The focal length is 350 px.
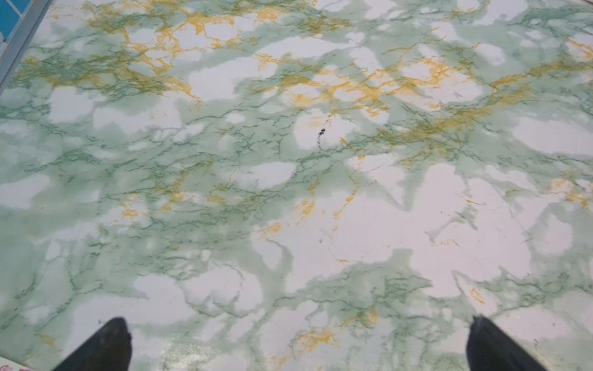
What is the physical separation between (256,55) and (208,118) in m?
0.087

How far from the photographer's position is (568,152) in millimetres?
328

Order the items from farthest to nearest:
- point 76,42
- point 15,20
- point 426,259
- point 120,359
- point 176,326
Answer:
point 15,20 → point 76,42 → point 426,259 → point 176,326 → point 120,359

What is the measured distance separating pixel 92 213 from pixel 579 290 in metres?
0.395

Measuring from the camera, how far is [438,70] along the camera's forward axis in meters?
0.358

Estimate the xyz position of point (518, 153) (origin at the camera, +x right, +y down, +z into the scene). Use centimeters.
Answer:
(20.9, -3.0, 32.5)

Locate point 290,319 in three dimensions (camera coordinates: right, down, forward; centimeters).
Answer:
(-0.4, 9.0, 26.9)

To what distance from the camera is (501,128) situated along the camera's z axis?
13.18 inches

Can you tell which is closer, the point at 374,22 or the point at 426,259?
the point at 426,259

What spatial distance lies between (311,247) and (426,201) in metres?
0.107

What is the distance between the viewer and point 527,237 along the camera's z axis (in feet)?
0.976

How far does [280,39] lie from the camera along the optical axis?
368 millimetres

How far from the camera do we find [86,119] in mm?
323

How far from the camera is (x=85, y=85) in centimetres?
33.6

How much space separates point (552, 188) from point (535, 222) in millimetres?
39

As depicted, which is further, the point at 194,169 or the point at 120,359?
the point at 194,169

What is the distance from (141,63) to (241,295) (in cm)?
24.6

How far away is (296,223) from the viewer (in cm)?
29.4

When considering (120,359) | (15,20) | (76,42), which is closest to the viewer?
(120,359)

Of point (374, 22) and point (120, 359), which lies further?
point (374, 22)

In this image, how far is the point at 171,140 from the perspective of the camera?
1.043ft

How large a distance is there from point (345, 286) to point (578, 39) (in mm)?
380

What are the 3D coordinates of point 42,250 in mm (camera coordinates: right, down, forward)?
(-202, 46, 279)
